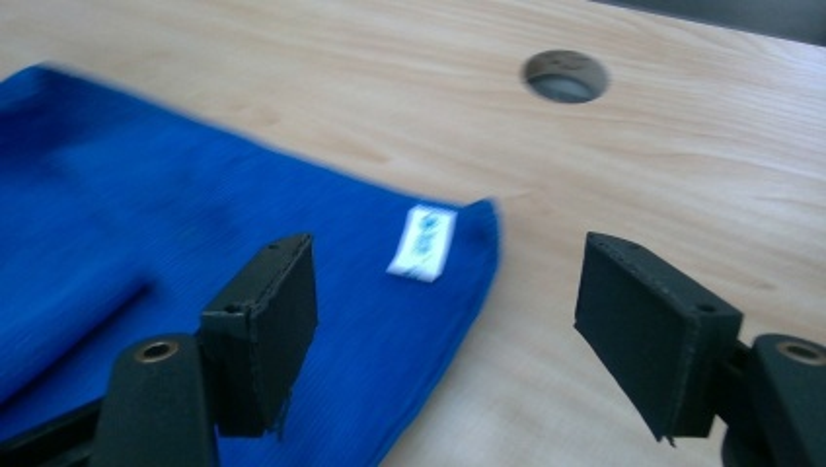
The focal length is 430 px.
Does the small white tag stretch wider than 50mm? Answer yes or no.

no

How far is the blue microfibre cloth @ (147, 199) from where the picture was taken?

approx. 207mm

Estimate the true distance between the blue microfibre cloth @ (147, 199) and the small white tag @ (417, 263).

approx. 138mm

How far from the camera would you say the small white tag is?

approx. 180mm

